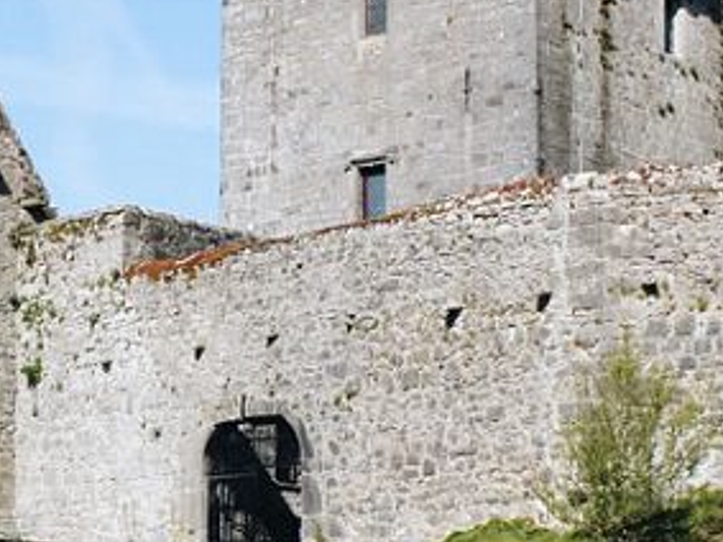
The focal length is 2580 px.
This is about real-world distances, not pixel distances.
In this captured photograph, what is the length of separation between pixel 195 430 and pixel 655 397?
948 centimetres

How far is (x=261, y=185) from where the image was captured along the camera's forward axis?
152 ft

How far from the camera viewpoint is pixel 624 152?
43.9 m

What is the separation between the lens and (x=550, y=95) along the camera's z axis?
42638 mm

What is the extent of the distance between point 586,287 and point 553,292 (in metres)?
0.52

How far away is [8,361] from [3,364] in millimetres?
102

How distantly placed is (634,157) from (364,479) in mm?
10297

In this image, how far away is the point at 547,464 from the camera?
34245 millimetres

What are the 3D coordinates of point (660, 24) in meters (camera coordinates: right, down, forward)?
(5.29, -4.36, 45.40)

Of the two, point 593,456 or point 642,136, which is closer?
point 593,456

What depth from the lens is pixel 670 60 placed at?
45688mm

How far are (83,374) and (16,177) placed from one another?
156 inches

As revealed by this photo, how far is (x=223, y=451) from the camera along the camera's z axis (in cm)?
3945

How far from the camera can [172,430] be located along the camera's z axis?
130ft

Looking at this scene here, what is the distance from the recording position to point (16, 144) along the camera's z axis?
43.6 m

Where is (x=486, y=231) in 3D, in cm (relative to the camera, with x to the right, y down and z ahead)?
(172, -54, 3546)

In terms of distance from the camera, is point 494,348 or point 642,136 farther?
point 642,136

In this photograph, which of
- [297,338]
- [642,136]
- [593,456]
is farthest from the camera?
[642,136]

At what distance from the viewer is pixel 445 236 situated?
35.9 m

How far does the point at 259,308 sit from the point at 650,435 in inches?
344

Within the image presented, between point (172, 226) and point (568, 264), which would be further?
point (172, 226)

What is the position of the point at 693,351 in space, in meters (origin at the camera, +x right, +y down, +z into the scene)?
(4.35, 1.06, 33.73)

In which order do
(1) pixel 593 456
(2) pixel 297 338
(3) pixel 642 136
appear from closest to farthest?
1. (1) pixel 593 456
2. (2) pixel 297 338
3. (3) pixel 642 136
